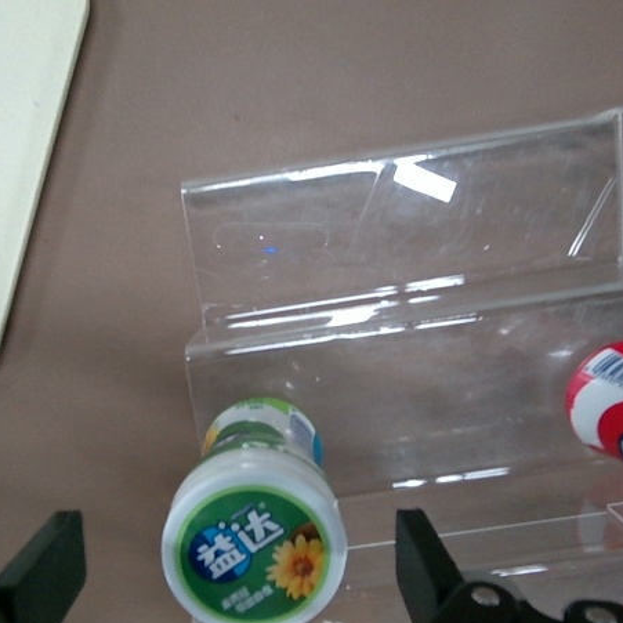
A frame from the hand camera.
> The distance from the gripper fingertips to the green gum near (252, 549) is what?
Distance is 0.4 in.
